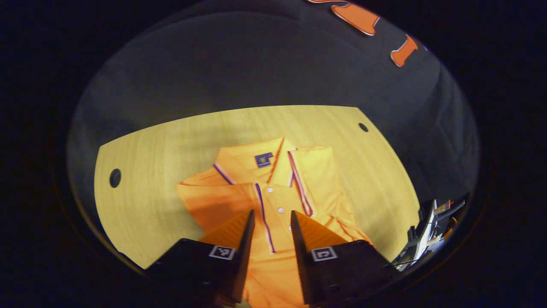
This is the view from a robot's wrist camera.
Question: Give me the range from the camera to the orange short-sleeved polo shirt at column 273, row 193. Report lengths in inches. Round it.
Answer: Somewhere near 10 in.

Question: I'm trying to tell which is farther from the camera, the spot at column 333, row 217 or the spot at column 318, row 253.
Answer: The spot at column 333, row 217 is the farther one.

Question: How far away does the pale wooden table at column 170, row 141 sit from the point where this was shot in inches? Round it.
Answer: The camera is 11 in from the pale wooden table at column 170, row 141.

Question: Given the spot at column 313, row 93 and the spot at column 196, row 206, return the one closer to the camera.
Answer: Closer: the spot at column 196, row 206

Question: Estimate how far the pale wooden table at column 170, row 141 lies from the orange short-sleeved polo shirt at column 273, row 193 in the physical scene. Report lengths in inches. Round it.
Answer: About 11 in, straight-line.

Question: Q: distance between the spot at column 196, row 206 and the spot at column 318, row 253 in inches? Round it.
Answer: Close to 9 in.

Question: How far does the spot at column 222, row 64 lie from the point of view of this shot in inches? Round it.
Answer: I'd estimate 8 in.

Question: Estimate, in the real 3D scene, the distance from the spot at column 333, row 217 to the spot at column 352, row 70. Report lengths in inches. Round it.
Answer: roughly 19 in

